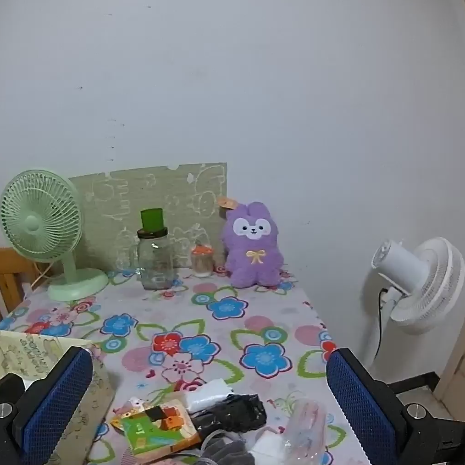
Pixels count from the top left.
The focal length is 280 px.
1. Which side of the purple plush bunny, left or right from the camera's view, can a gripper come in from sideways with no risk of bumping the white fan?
Left.
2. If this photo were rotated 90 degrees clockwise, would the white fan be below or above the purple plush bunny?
Below.
